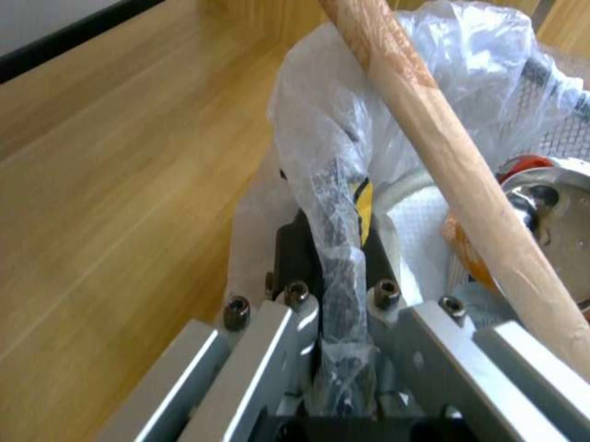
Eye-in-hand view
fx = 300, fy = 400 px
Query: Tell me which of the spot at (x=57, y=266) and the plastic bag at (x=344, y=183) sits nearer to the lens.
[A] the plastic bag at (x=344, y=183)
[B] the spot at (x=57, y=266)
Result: A
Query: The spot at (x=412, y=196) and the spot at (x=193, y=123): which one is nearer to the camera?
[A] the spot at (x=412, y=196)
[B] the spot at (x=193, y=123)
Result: A
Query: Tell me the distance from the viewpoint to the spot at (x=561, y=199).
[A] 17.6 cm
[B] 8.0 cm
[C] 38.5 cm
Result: A
